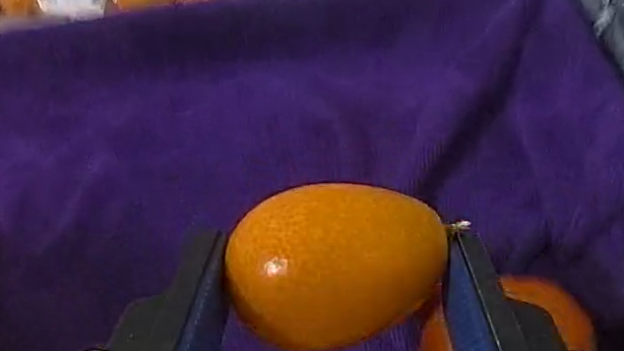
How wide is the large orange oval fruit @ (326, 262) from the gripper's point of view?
About 4 cm.
